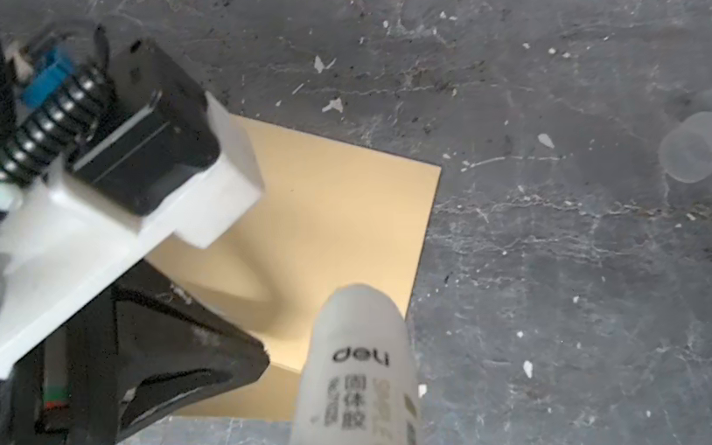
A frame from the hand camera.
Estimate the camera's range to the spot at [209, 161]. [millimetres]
Approximately 155 mm.
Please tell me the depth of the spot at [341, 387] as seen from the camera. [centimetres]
11.0 cm or so.
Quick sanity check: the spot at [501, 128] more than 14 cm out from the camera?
yes
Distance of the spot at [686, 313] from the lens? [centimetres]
About 27.4 cm from the camera.
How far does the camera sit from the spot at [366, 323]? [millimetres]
Around 128 mm.
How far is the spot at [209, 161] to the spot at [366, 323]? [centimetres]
roughly 6.0 cm
